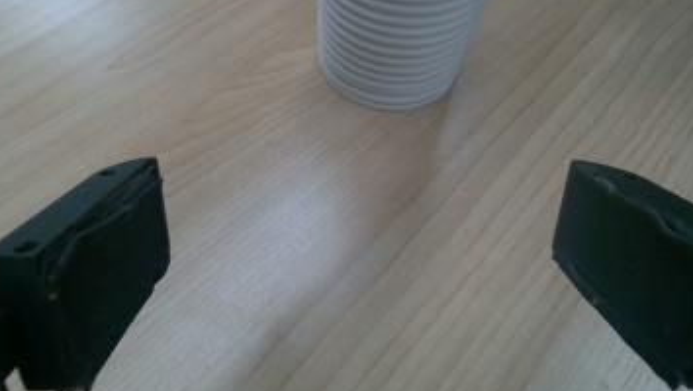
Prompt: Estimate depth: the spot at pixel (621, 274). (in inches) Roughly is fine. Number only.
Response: 3

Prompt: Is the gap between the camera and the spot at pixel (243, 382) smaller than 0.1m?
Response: no

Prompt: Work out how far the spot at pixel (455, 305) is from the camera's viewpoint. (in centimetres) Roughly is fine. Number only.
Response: 16

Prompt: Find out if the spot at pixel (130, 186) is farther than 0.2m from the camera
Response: no

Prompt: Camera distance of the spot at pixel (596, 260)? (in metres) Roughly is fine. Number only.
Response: 0.09

